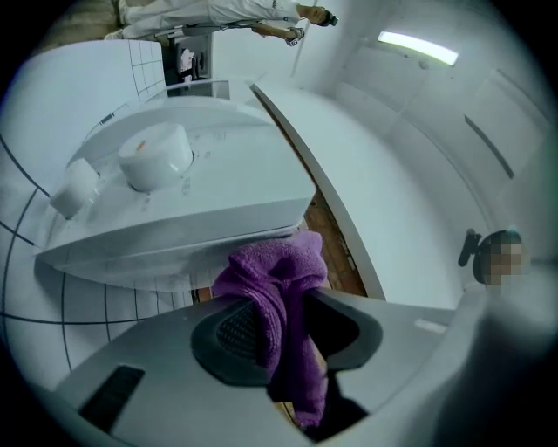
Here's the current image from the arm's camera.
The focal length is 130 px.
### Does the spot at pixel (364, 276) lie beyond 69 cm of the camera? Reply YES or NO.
NO

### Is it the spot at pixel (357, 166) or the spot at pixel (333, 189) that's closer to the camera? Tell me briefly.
The spot at pixel (333, 189) is closer.

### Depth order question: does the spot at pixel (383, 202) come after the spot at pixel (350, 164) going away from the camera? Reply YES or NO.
NO

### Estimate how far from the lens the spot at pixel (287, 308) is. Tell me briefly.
8.4 cm, roughly.

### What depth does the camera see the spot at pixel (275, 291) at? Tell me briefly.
The spot at pixel (275, 291) sits about 8.4 cm away.

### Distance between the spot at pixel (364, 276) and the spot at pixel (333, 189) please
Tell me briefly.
43.3 cm or so.

